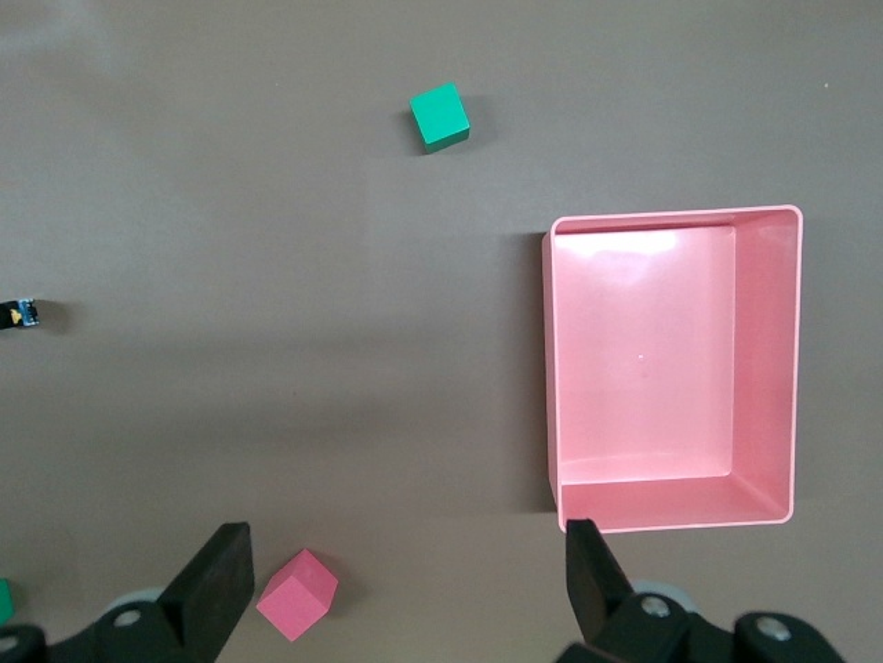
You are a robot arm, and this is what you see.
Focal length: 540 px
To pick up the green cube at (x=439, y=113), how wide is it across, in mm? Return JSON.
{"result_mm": 47}
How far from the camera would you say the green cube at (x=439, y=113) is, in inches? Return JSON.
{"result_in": 21.3}
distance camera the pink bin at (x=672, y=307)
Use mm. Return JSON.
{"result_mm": 613}
